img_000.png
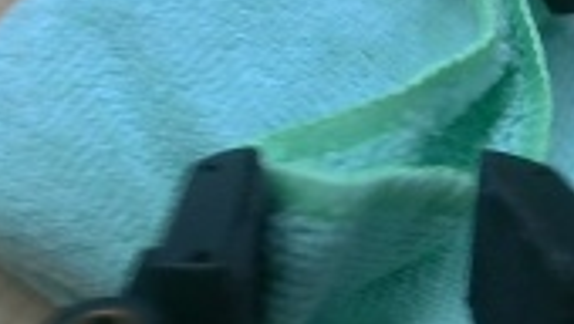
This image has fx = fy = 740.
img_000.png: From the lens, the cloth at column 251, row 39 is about 0.146 m away.
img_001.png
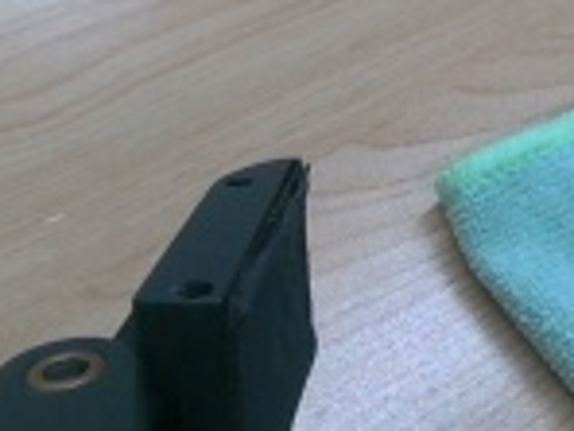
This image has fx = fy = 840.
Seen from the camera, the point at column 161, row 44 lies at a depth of 0.200 m.
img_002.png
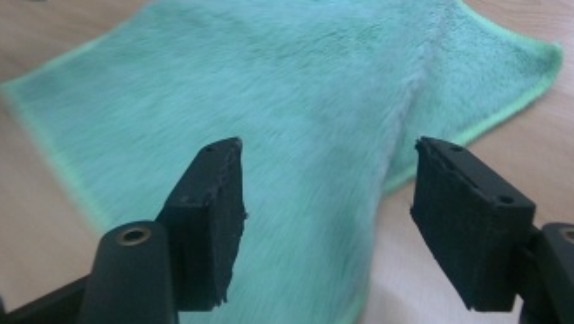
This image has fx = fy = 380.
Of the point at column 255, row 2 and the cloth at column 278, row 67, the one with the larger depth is the point at column 255, row 2.
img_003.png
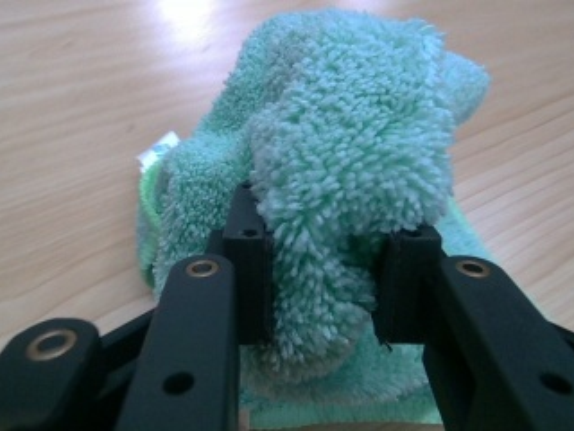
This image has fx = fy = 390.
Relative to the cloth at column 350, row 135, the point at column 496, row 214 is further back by 0.092 m.
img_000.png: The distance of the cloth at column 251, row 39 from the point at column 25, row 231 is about 0.059 m.
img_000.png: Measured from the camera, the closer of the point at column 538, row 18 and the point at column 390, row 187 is the point at column 390, row 187.
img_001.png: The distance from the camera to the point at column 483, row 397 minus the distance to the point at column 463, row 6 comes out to -0.054 m.
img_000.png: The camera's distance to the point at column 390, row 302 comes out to 0.105 m.
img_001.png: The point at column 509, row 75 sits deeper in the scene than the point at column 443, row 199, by 0.030 m.
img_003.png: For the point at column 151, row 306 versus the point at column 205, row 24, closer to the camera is the point at column 151, row 306.
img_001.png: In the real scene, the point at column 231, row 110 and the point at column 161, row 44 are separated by 0.024 m, point to point.
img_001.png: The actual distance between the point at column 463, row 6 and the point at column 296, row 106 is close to 0.054 m.
